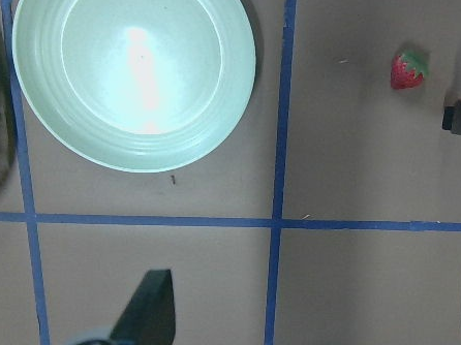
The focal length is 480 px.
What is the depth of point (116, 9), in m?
0.401
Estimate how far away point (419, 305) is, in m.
0.525
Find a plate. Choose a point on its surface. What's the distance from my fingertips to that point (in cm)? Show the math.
Where the fingertips would meet: pixel (317, 279), depth ≈ 15.9 cm
Plate: pixel (133, 39), depth ≈ 41.1 cm
Ahead = object depth - fingertip depth = 41.1 - 15.9 = 25.2 cm
Right of the fingertips ≈ -13.8 cm
Down from the fingertips ≈ -14.2 cm
Distance = √(ahead² + right² + down²) = √(25.2² + (-13.8)² + (-14.2)²) = 32.0 cm
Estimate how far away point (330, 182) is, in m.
0.470
